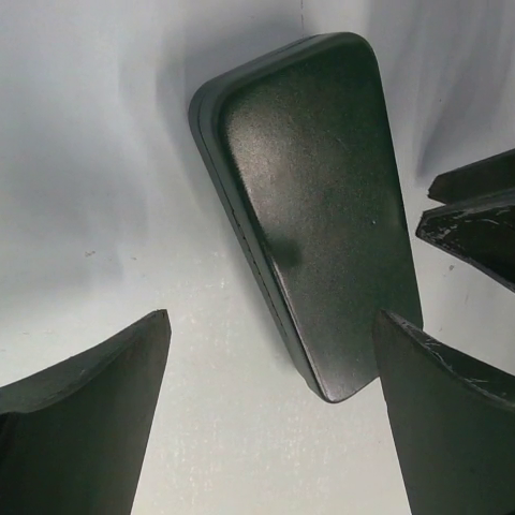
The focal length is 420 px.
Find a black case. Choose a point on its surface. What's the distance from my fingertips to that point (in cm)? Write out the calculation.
Where the fingertips would meet: pixel (268, 310), depth ~ 14.9 cm
Black case: pixel (290, 128), depth ~ 14.9 cm
Ahead = object depth - fingertip depth = 14.9 - 14.9 = 0.0 cm
Right of the fingertips ~ 0.8 cm
Down from the fingertips ~ -6.5 cm
Total distance = sqrt(ahead**2 + right**2 + down**2) = sqrt(0.0**2 + 0.8**2 + (-6.5)**2) = 6.5 cm
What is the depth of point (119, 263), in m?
0.16
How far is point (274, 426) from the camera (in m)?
0.24
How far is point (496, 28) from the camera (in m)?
0.22
